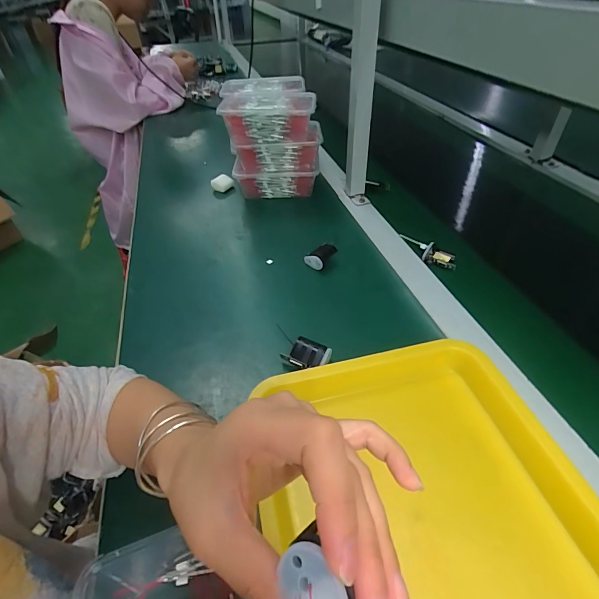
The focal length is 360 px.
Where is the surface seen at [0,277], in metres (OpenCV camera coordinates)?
(-1.383, -0.103, 1.652)

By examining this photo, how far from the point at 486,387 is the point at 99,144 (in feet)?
4.274

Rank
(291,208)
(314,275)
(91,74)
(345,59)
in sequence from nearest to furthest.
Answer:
(314,275)
(291,208)
(91,74)
(345,59)

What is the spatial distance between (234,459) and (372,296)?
1.313ft

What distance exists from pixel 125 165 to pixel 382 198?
3.074 feet

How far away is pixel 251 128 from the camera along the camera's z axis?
606mm

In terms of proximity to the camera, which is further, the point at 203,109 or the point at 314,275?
the point at 203,109

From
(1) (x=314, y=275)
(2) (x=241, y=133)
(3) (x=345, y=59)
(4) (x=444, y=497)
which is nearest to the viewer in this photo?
(4) (x=444, y=497)

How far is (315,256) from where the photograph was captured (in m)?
0.535

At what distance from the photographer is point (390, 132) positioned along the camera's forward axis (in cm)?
127.5

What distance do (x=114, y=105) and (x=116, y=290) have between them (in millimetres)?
1030

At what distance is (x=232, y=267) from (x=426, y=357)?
32.3cm

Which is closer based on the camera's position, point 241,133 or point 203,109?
point 241,133

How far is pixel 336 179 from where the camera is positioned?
2.474 feet

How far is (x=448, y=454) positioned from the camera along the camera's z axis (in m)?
0.336

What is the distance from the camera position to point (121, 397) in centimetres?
29.1

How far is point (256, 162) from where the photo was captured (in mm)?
660

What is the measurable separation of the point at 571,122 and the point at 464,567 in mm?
788

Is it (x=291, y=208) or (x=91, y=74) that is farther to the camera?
(x=91, y=74)

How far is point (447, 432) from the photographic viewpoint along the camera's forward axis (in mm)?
349

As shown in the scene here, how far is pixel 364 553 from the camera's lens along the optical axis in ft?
0.367

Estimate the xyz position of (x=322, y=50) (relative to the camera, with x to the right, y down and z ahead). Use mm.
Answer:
(110, -1171, 1679)

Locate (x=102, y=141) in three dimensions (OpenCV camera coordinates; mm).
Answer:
(-634, -508, 1149)
